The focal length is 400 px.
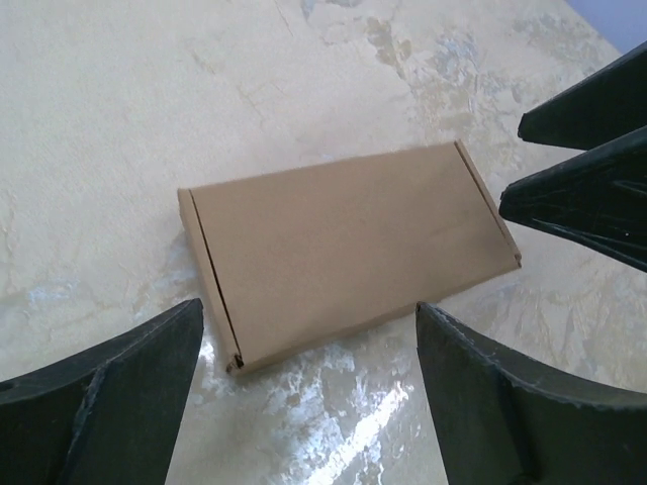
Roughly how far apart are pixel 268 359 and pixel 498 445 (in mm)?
124

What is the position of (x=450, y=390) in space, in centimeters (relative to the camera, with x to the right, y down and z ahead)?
(3.3, 4.0, 10.8)

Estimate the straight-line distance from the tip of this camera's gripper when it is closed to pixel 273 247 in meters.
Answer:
0.059

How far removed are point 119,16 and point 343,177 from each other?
218mm

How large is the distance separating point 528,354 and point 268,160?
22.9cm

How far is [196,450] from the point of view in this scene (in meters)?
0.200

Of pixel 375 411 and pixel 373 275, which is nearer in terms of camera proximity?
pixel 373 275

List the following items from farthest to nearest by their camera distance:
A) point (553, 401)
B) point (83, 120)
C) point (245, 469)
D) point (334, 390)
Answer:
point (83, 120), point (334, 390), point (245, 469), point (553, 401)

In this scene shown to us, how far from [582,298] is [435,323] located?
0.251 meters

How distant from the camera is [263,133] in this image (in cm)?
28.4

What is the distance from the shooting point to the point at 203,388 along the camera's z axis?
0.695 ft

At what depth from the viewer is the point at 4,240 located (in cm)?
21.2

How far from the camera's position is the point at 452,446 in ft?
0.349

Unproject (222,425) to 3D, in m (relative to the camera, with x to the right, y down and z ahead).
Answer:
(-0.057, 0.095, 0.207)

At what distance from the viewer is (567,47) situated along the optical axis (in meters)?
0.441

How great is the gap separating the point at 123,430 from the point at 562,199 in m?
0.145

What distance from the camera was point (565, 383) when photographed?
0.076m

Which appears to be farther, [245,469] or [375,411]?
[375,411]

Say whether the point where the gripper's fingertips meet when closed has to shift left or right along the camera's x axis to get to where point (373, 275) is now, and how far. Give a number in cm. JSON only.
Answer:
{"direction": "right", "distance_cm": 3.1}

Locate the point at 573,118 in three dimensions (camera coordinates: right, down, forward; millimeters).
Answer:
(117, -61, 188)

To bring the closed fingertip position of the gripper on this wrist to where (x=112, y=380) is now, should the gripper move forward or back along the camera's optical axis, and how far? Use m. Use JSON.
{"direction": "back", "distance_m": 0.064}

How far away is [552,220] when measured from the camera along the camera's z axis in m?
0.137

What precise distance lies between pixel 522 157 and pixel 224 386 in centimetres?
30.9

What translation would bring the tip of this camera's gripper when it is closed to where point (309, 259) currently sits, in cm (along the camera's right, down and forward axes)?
(-0.2, -1.8, 5.4)

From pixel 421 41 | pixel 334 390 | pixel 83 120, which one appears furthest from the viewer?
pixel 421 41

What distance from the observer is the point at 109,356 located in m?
0.091
